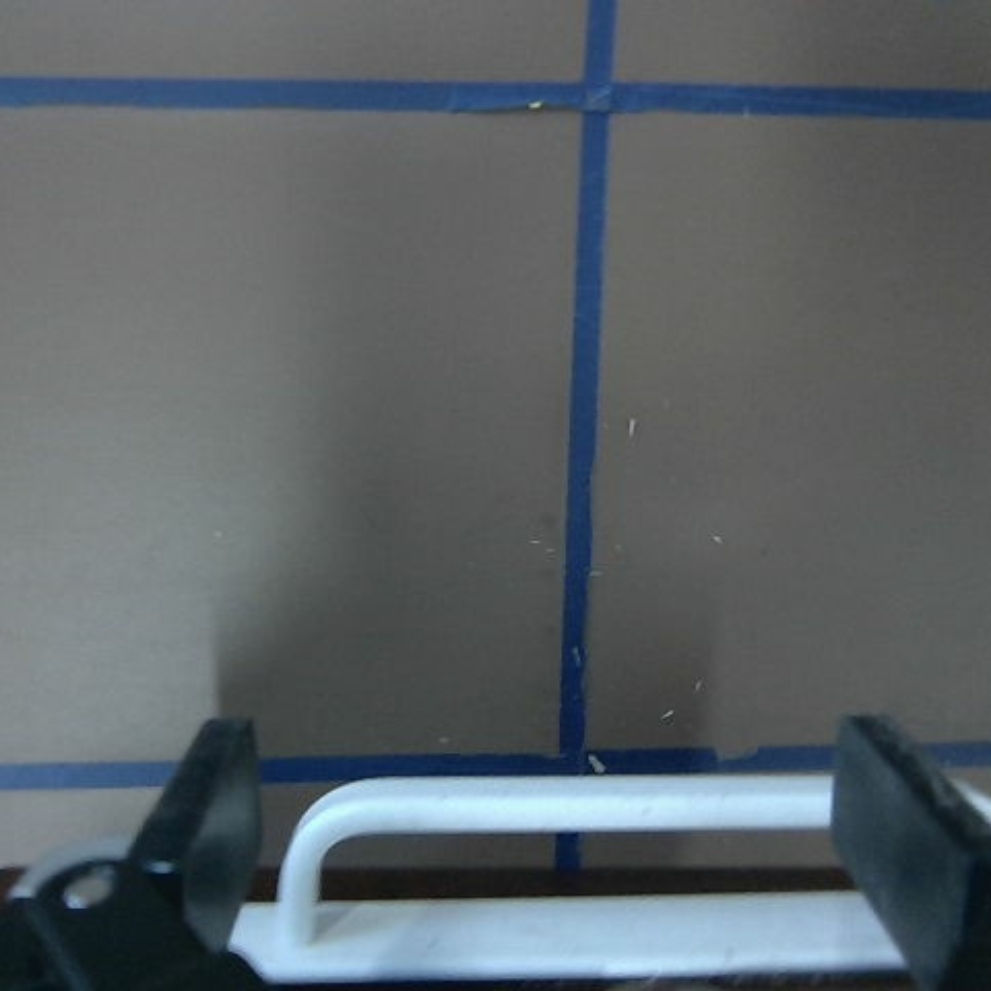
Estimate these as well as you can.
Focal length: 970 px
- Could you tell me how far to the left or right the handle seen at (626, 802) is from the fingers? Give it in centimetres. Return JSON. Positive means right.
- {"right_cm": 2.0}
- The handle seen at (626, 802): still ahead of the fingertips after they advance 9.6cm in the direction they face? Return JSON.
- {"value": false}
